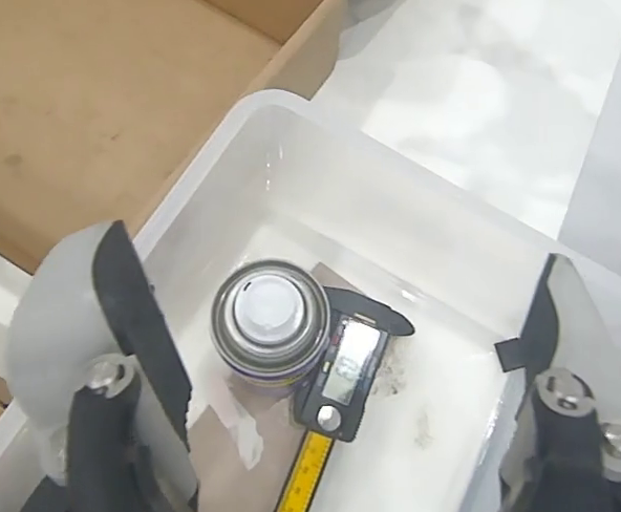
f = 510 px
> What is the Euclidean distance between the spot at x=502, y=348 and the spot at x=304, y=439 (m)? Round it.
0.12
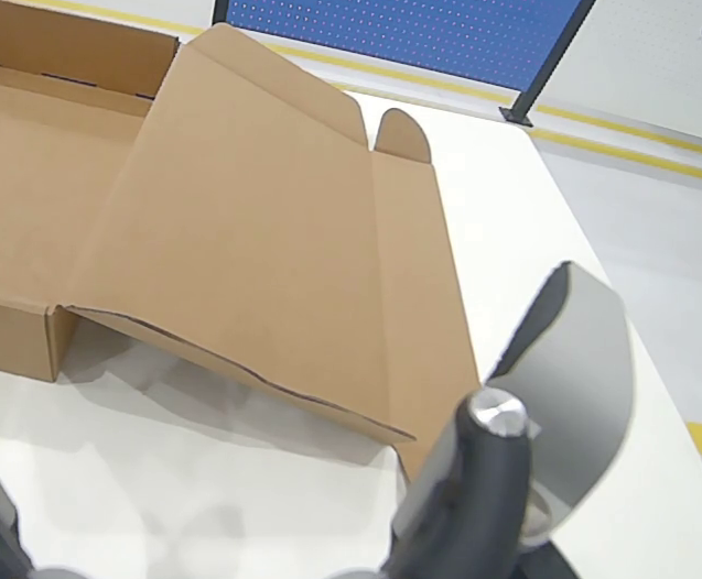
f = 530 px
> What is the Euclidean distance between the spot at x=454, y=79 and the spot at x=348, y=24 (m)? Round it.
0.57
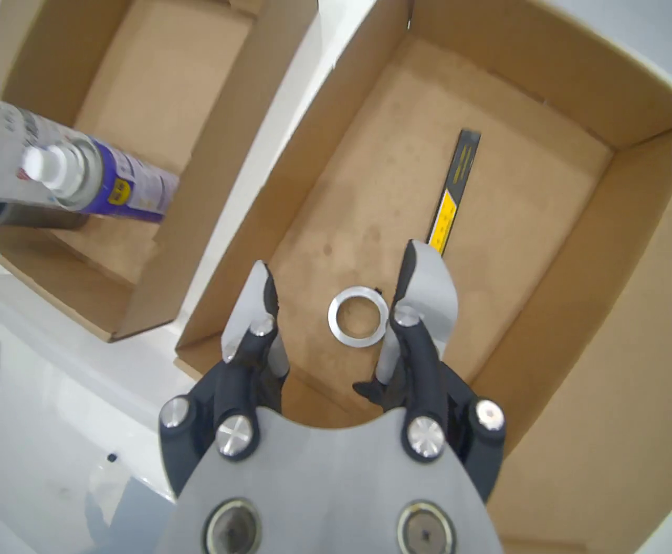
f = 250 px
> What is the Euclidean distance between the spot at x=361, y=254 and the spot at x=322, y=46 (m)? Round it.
0.19
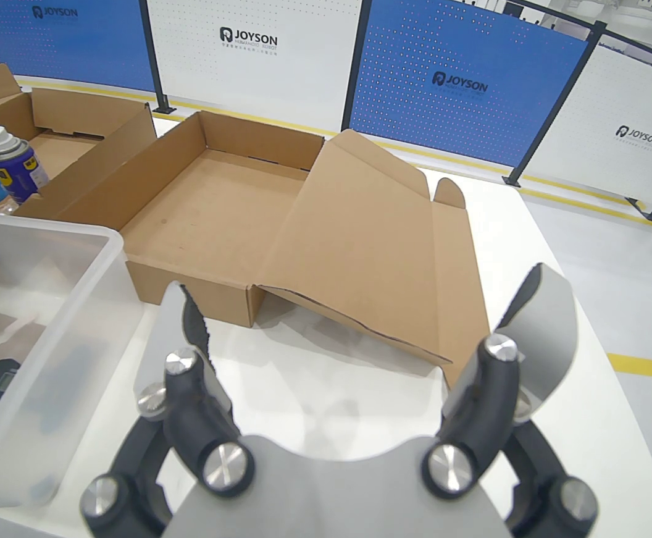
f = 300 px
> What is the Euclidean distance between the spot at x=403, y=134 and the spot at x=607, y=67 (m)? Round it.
1.41
